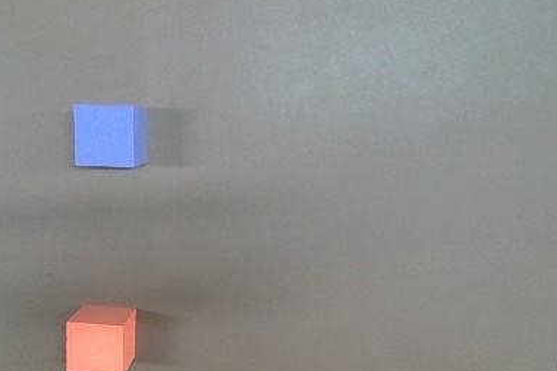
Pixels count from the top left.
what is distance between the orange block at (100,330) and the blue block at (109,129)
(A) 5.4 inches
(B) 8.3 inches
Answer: B
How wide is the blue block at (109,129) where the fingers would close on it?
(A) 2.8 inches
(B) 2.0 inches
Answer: A
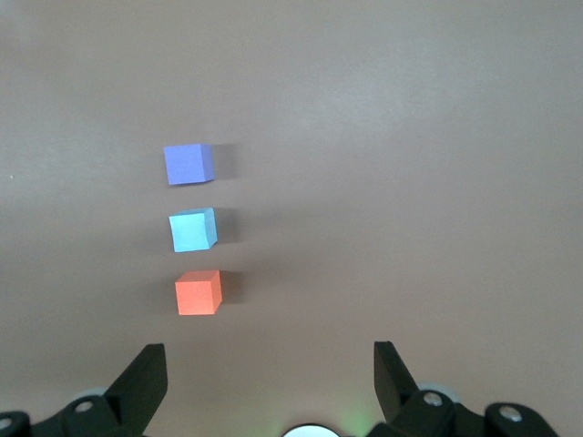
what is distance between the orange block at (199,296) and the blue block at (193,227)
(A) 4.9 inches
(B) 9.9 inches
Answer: A
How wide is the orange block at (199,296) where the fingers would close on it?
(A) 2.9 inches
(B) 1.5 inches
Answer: A
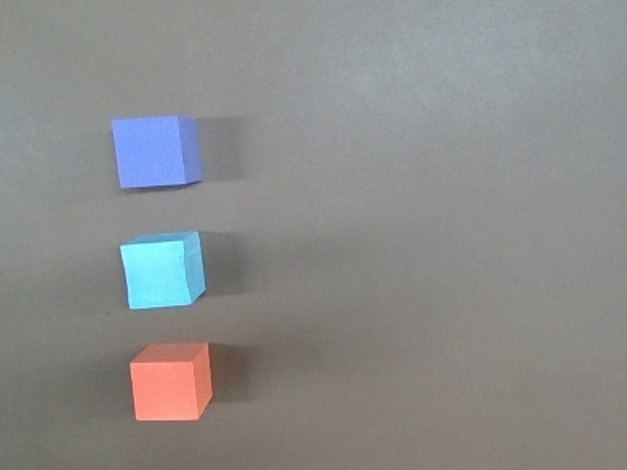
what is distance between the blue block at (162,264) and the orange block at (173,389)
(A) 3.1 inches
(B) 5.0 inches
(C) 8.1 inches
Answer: B
